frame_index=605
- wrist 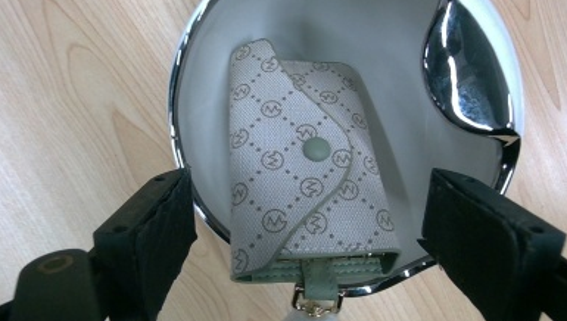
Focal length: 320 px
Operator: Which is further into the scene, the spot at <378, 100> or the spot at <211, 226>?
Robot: The spot at <378, 100>.
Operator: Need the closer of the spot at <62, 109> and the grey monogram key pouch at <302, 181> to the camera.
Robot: The grey monogram key pouch at <302, 181>.
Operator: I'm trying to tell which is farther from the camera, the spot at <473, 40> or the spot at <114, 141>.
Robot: The spot at <114, 141>.
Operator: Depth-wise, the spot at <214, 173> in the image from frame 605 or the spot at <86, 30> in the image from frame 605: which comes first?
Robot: The spot at <214, 173> in the image from frame 605.
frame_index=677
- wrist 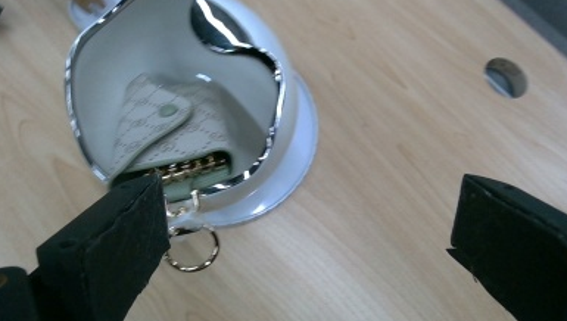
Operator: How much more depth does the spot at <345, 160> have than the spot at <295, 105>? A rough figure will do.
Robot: 4 in.
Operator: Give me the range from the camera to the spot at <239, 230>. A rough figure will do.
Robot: 10 in.
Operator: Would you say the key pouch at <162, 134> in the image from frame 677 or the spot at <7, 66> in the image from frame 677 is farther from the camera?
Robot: The spot at <7, 66> in the image from frame 677.
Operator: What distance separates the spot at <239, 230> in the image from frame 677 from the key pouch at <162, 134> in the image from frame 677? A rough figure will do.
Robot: 4 in.
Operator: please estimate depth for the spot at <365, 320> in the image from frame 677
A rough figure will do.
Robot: 9 in.
